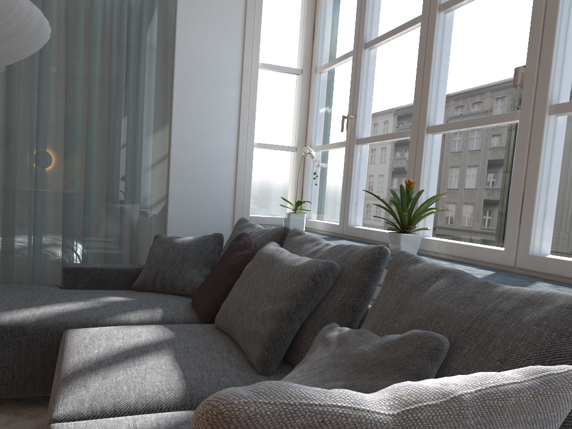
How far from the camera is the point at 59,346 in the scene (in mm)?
2081

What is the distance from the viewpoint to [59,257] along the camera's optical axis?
3288 mm

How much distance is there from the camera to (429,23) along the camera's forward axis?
98.4 inches

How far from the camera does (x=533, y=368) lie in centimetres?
63

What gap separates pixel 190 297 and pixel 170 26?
5.75 ft

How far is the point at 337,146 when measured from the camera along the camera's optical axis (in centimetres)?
335

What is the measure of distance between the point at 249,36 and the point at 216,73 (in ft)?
1.12

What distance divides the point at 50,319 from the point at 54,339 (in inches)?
3.7

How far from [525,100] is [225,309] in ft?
4.50

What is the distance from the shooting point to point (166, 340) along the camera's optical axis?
2.01 m

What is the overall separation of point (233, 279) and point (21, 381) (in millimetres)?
997

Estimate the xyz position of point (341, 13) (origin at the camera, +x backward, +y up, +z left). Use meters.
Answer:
(-27.08, 9.84, -2.74)

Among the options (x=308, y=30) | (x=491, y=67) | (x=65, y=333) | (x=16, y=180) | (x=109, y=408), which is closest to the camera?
(x=109, y=408)

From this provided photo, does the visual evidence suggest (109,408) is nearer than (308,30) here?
Yes

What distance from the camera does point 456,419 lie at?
549mm

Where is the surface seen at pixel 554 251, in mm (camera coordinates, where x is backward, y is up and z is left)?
(-57849, -4039, -29225)

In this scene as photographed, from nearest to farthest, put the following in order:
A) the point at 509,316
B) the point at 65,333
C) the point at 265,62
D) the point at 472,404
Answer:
the point at 472,404
the point at 509,316
the point at 65,333
the point at 265,62

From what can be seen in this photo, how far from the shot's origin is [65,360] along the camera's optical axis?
1800 millimetres

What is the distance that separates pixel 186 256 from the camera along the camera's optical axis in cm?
301

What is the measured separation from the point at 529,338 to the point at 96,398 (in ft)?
3.71

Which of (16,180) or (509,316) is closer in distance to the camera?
(509,316)

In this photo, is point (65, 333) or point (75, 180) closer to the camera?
point (65, 333)

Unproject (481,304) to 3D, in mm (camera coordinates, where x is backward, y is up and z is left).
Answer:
(-1166, -199, -433)
